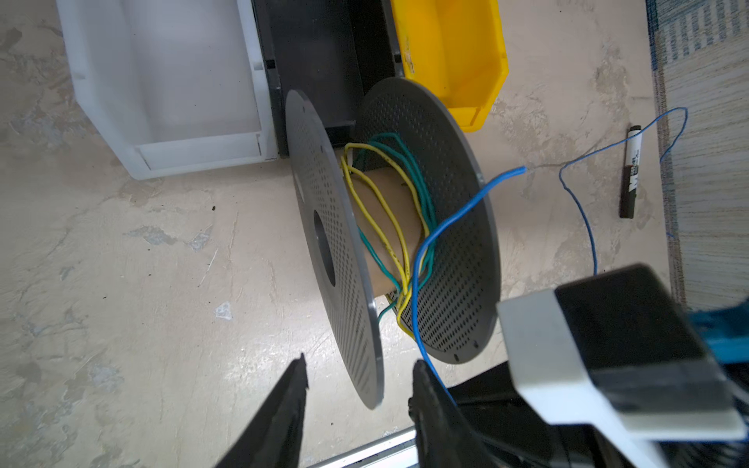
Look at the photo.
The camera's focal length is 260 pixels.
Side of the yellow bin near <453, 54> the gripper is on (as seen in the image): left
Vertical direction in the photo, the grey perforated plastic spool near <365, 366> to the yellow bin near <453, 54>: up.
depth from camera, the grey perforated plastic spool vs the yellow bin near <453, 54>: closer
